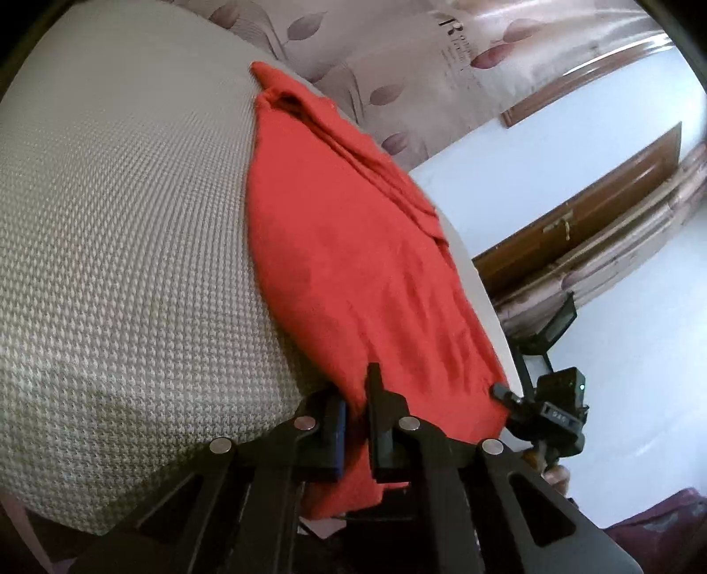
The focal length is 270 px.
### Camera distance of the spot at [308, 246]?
It's about 14.6 cm away.

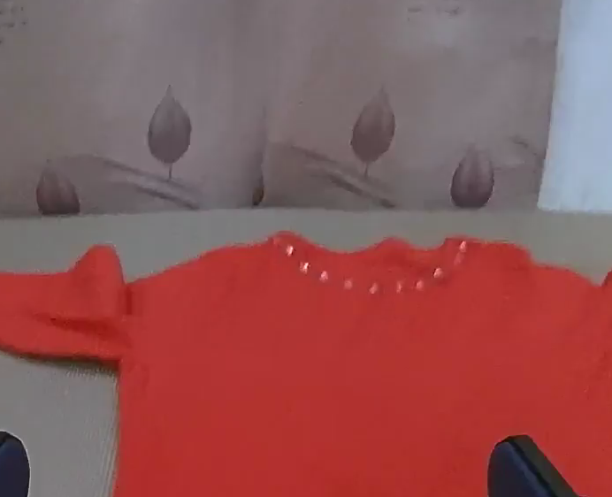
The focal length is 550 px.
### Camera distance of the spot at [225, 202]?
It's about 64.7 cm away.

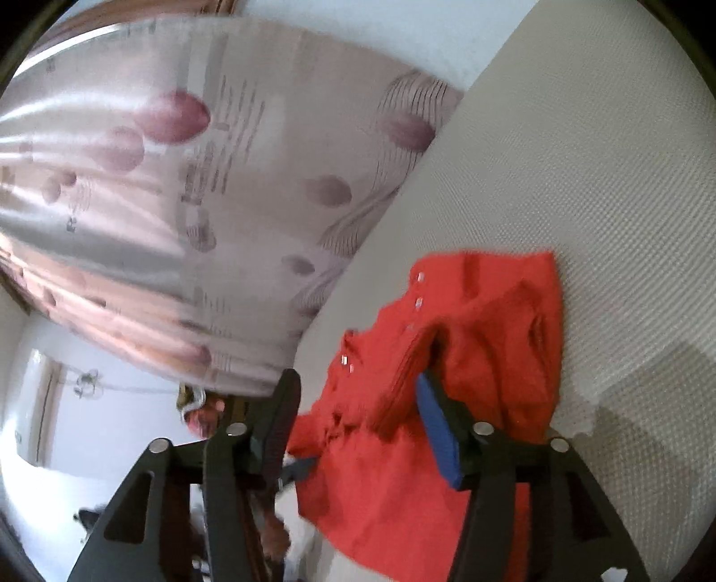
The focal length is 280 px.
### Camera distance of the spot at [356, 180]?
It's about 39.4 cm away.

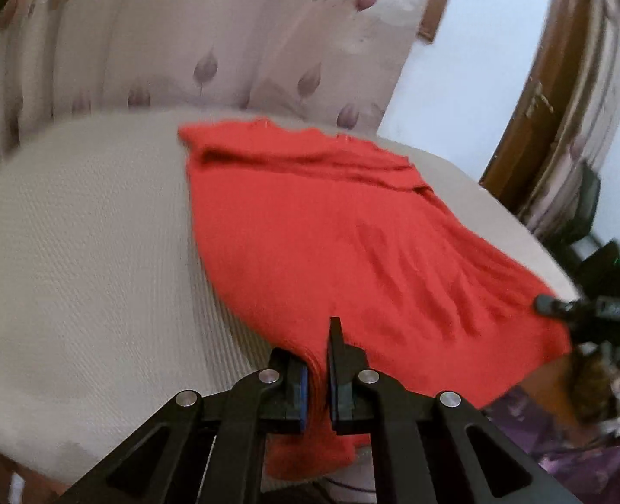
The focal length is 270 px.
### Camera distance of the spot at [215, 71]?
It's about 46.0 cm away.

